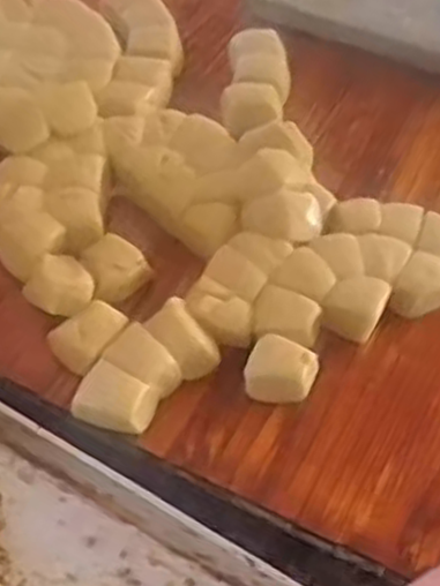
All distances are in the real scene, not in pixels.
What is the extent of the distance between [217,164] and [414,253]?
216mm

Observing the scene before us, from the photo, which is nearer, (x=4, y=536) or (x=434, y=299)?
(x=4, y=536)

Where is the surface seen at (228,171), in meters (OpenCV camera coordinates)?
(0.009, -0.120, 0.879)

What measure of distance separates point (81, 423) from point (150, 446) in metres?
0.067

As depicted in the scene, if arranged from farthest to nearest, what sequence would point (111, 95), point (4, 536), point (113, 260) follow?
point (111, 95)
point (113, 260)
point (4, 536)

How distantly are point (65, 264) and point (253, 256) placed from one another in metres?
0.173

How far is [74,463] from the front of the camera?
75.3cm

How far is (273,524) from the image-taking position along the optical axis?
723 millimetres

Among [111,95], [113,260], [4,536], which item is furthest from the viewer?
[111,95]

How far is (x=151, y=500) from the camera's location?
0.706 m

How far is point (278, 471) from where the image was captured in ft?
2.420

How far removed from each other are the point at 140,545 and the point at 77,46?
22.18 inches

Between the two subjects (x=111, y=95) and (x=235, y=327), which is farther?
(x=111, y=95)

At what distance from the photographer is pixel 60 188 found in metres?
0.868

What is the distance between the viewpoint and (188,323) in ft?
2.531

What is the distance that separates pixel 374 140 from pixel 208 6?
30.2cm

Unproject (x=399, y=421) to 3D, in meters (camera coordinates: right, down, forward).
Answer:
(0.163, 0.117, 0.770)

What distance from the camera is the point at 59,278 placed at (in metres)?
0.802

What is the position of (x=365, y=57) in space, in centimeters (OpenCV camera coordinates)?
(16.6, -26.6, 100.1)

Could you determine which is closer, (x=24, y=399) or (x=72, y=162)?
(x=24, y=399)

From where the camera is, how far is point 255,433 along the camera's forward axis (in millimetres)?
765

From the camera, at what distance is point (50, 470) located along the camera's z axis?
0.764 metres

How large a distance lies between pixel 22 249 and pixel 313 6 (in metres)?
0.578
